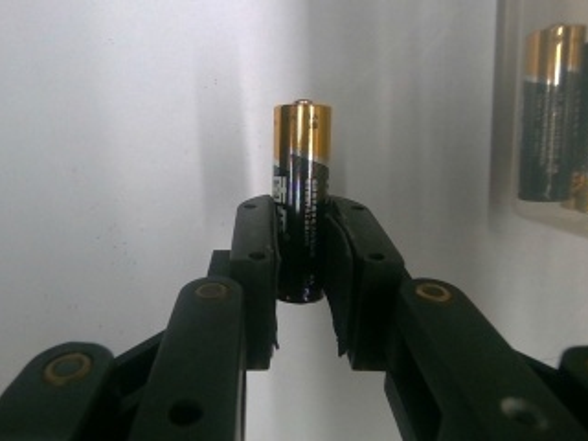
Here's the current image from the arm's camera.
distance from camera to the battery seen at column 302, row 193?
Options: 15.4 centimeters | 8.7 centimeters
8.7 centimeters
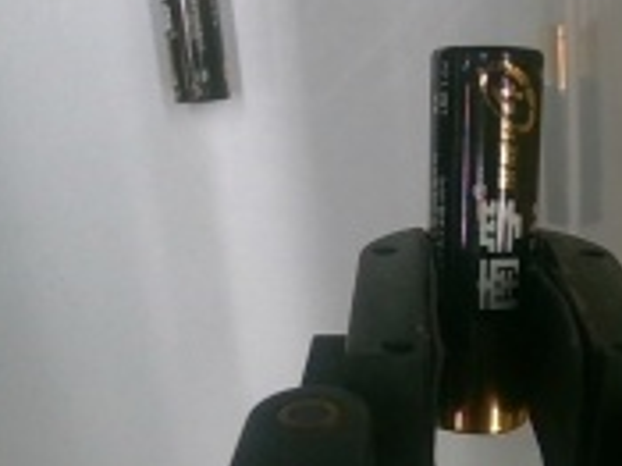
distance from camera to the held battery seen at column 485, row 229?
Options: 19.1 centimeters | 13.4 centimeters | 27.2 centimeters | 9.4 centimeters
9.4 centimeters
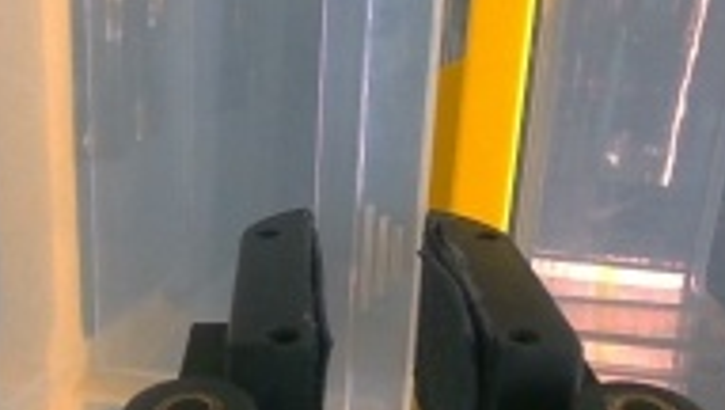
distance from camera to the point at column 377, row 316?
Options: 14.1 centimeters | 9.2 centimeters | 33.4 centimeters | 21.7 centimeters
9.2 centimeters
